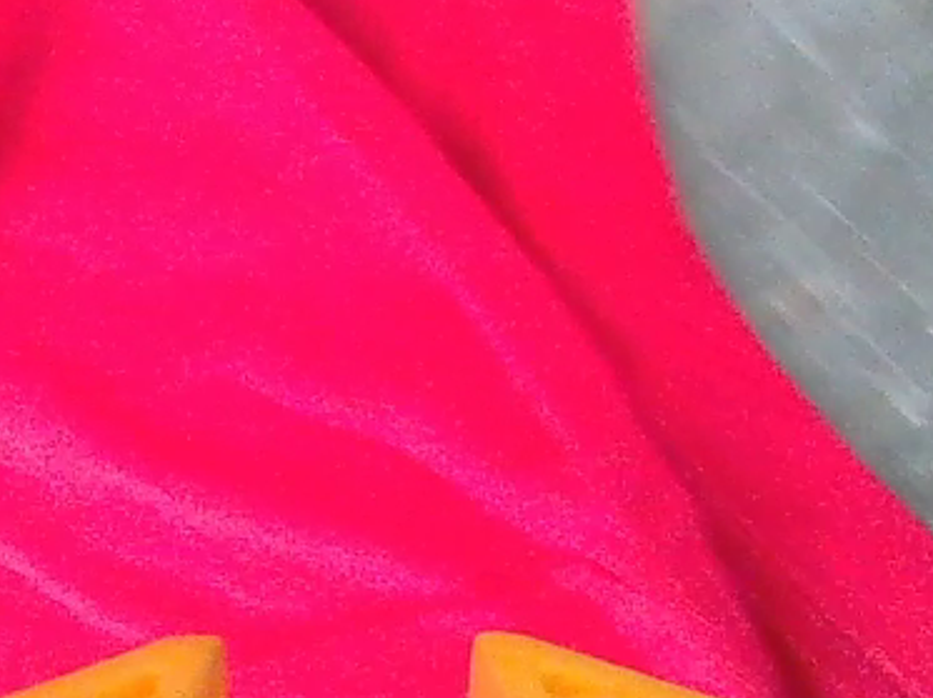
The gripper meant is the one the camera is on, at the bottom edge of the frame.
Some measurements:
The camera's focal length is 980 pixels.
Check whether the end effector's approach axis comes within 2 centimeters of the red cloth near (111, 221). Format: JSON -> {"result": false}
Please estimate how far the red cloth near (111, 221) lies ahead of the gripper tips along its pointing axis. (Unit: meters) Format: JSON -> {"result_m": 0.089}
